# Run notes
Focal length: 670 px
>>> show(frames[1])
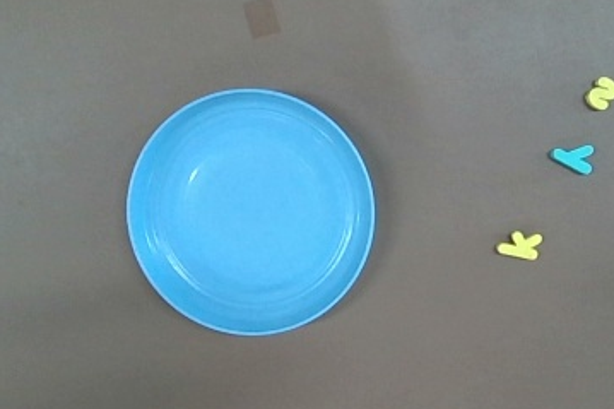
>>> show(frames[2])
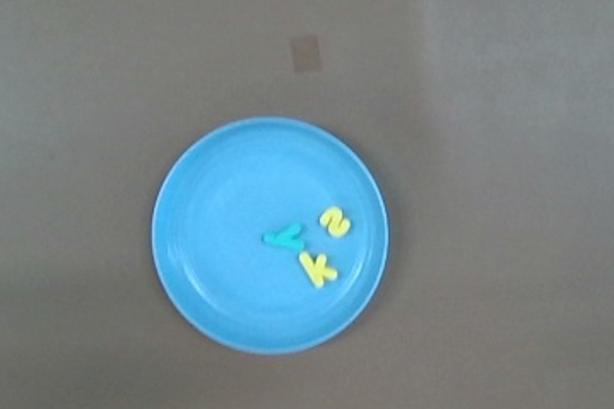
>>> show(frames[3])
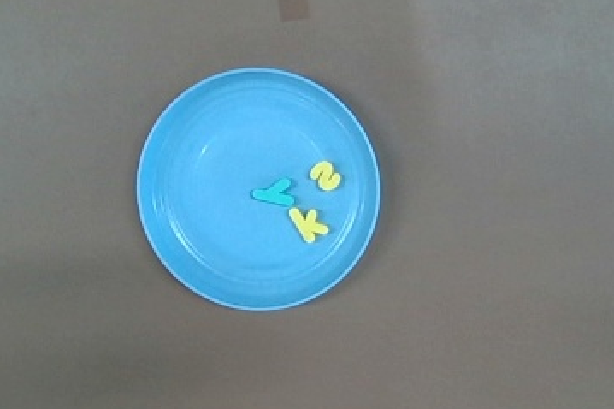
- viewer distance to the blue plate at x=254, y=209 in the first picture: 22 in.
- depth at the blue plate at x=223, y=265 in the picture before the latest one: 23 in.
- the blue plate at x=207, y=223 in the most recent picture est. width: 8 in.
